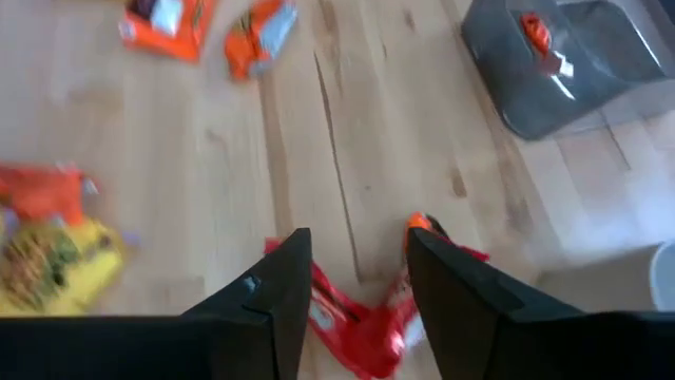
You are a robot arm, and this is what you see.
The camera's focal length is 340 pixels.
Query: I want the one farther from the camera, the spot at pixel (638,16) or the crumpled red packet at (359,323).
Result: spot at pixel (638,16)
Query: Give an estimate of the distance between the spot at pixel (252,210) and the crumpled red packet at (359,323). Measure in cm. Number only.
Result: 9
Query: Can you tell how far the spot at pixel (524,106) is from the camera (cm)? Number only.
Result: 24
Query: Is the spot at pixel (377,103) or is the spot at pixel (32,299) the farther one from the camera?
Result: spot at pixel (377,103)
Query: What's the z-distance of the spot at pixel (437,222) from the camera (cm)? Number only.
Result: 22
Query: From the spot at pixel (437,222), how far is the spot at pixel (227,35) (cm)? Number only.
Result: 19
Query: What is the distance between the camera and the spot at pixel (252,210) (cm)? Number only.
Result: 21
